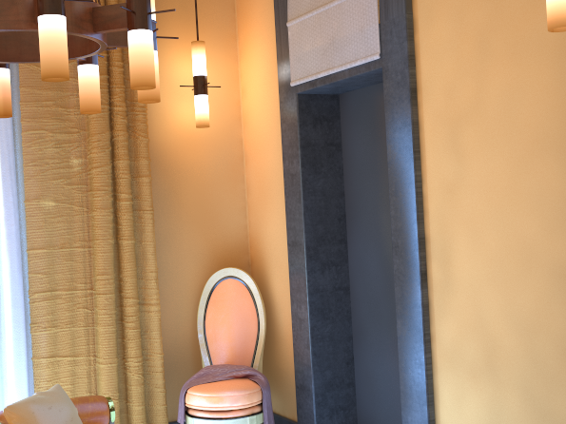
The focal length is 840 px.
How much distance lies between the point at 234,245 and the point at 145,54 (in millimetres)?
2759

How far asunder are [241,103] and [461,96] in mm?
2202

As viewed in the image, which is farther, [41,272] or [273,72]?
[273,72]

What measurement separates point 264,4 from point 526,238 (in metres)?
2.56

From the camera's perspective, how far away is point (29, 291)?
15.7ft

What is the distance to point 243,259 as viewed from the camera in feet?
18.3

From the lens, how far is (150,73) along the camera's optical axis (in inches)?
115

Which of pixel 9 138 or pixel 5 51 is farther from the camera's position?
pixel 9 138

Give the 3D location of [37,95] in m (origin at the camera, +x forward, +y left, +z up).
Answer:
(4.81, 1.41, 0.67)

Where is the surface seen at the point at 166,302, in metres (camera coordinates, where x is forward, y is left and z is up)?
(5.32, 0.73, -0.57)

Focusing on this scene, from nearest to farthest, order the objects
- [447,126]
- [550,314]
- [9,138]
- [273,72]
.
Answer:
[550,314] < [447,126] < [9,138] < [273,72]

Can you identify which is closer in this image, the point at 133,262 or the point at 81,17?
the point at 81,17

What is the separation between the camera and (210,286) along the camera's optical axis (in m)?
5.34

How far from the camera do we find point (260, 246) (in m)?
5.46

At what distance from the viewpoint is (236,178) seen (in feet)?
18.3

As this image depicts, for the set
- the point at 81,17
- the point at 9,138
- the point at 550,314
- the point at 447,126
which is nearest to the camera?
the point at 81,17

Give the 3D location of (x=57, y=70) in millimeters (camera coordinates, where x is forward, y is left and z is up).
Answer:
(2618, 702, 440)

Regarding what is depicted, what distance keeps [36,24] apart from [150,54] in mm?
389

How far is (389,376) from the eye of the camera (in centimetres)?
469

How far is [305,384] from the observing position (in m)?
4.95

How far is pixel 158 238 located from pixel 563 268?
9.15 ft

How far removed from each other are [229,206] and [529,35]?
2672mm

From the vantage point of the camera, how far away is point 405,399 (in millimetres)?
4081
